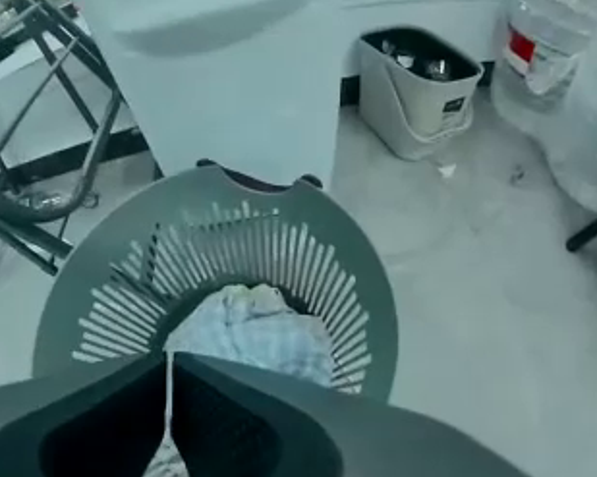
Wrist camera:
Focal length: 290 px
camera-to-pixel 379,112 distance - 725 mm
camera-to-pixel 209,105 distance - 364 mm
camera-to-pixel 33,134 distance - 577 mm
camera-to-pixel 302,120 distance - 436 mm
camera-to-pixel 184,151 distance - 422 mm
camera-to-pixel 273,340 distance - 368 mm
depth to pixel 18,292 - 510 mm
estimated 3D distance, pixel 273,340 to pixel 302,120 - 311 mm
